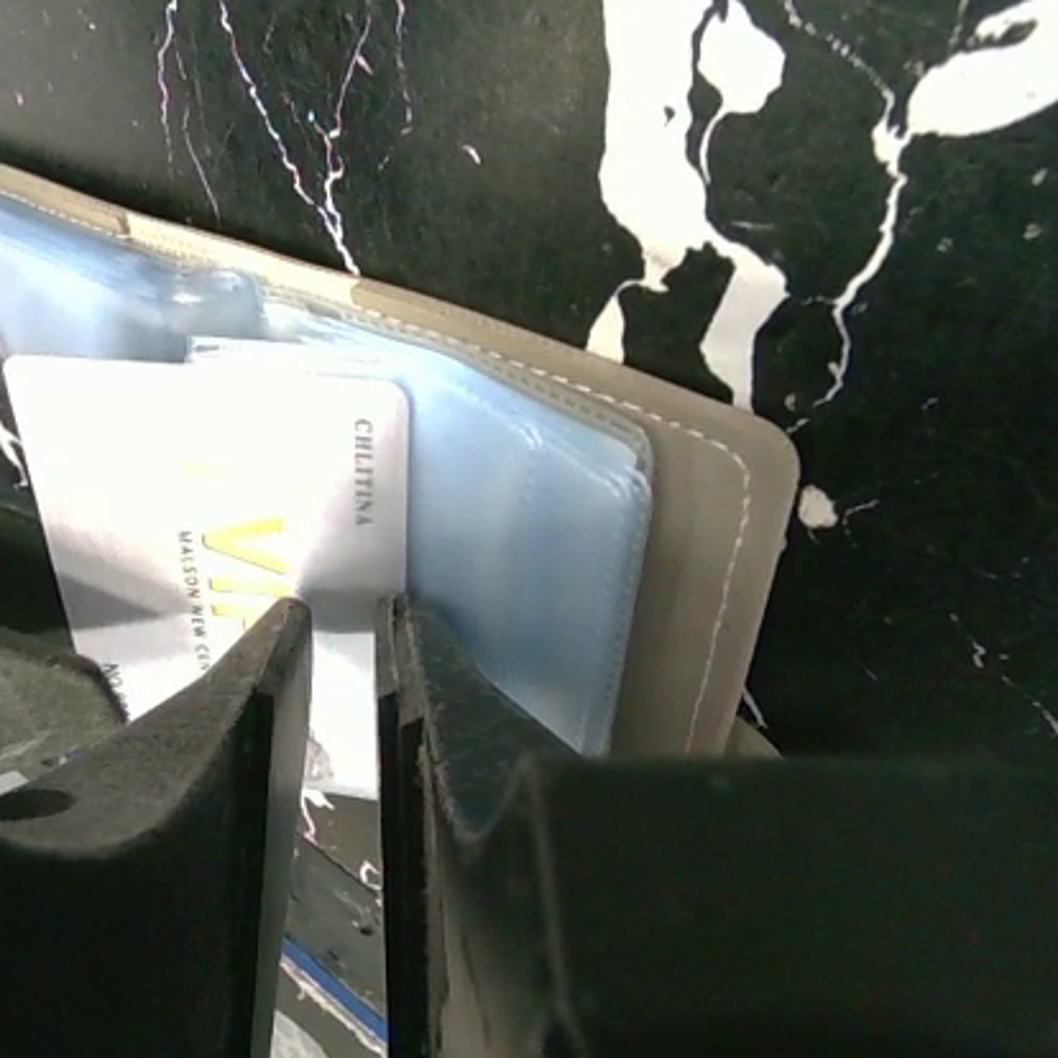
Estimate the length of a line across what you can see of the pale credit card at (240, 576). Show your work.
Physical span ≈ 5.3 cm
Edge pixels: (54, 567), (401, 585)
Apparent span = √((401 - 54)² + (585 - 567)²) = 347 px
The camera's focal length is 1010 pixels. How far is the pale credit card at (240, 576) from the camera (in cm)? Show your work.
Distance from the camera = focal length × physical span / apparent span = 1010 × 5.3 / 347 = 15.4 cm
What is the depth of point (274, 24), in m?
0.12
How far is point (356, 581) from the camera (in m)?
0.15
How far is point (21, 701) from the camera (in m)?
0.14
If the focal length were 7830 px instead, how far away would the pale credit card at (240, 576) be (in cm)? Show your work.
Distance from the camera = focal length × physical span / apparent span = 7830 × 5.3 / 347 = 119.6 cm
